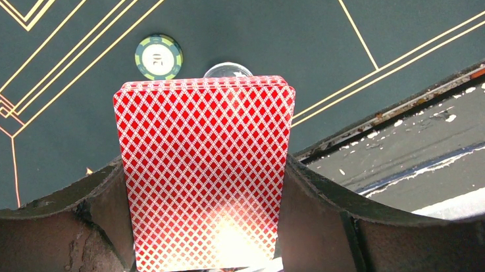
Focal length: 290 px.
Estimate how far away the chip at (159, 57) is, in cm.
25.3
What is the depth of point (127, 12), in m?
0.231
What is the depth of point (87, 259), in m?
0.068
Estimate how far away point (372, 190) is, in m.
0.298
